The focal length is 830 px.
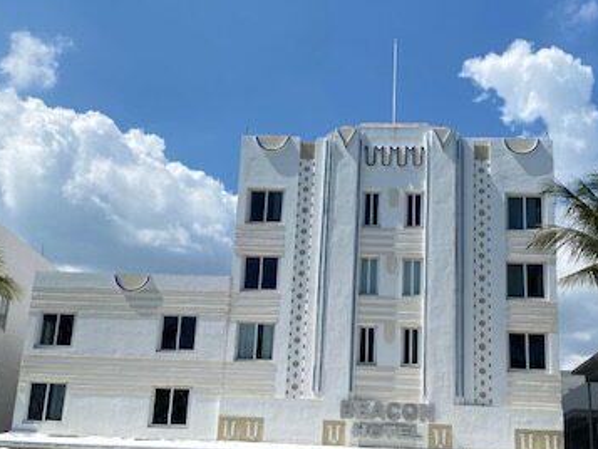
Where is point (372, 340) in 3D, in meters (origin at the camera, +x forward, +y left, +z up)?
(26.43, -2.36, -3.73)

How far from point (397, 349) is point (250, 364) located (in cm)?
473

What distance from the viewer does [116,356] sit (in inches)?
1065

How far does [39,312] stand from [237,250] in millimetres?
6955

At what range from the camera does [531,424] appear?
2438cm

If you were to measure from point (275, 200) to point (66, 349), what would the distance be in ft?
28.0

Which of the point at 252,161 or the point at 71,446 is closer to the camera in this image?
the point at 71,446

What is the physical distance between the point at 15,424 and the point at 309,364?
9673 mm

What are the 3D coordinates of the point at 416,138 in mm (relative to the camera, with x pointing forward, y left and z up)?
(28513, -3991, 2915)

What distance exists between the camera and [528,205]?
89.6 feet

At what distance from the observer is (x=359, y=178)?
2818cm

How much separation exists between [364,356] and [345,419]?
7.42 feet

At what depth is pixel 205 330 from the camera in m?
27.1

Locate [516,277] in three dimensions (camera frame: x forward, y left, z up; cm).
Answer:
(2662, -700, -170)

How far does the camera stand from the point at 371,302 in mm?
26812

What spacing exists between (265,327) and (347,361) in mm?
2954

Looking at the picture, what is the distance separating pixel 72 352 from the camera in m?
27.2

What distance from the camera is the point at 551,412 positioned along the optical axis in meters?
24.6

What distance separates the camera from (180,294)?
90.6ft
